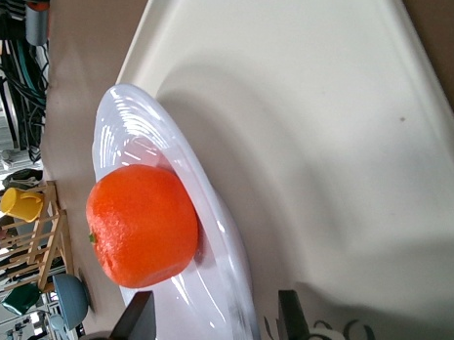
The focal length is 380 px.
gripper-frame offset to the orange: 4 cm to the left, then 2 cm up, then 4 cm forward
